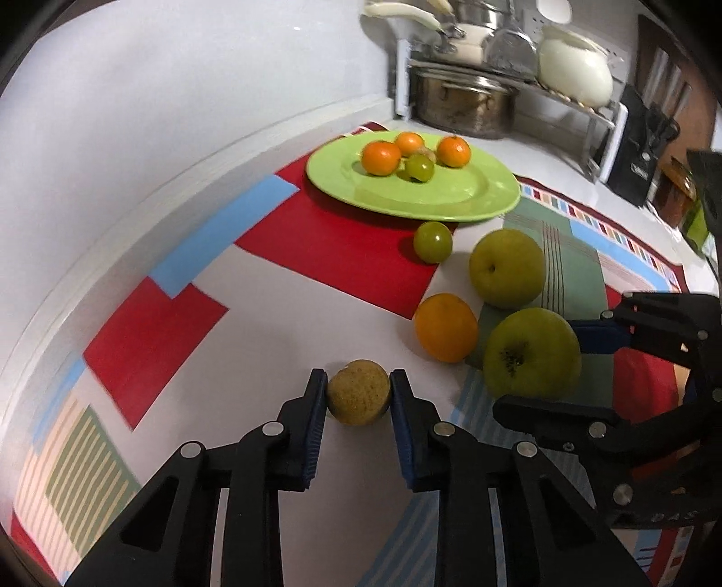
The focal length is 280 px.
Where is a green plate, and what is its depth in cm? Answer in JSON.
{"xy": [482, 190], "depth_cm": 23.9}
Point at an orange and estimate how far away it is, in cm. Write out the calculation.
Pixel: (445, 324)
Edges: (421, 302), (471, 352)
Span in the image = √((471 - 421)² + (352 - 302)²) = 71 px
True span ≈ 3.5 cm
Distance from the camera = focal length · true span / span in the image = 280 · 3.5 / 71 = 13.8 cm
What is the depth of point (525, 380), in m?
0.094
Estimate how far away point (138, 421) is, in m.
0.116
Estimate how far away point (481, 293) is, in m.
0.150
